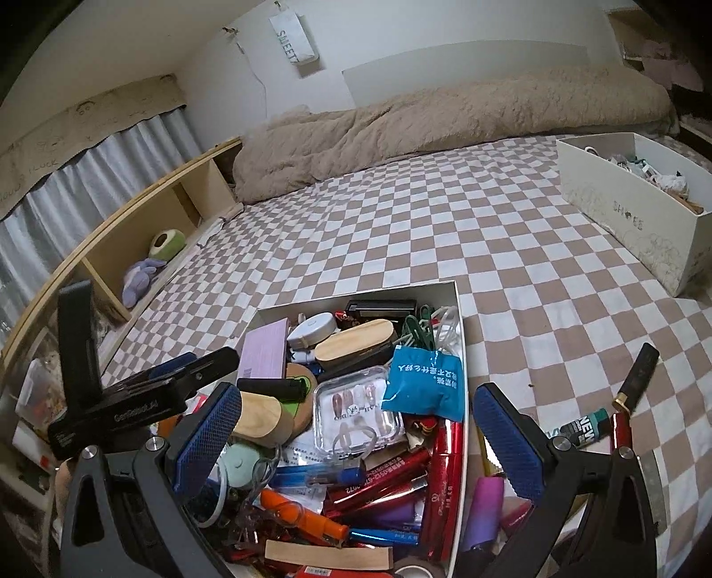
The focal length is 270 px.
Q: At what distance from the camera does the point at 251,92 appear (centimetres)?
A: 95.4 cm
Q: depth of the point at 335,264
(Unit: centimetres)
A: 47.8 cm
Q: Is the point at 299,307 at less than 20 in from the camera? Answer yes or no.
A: yes
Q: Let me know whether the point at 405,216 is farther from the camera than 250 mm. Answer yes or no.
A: yes
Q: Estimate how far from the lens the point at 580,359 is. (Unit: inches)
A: 7.6 in
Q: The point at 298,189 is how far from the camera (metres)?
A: 0.945 m
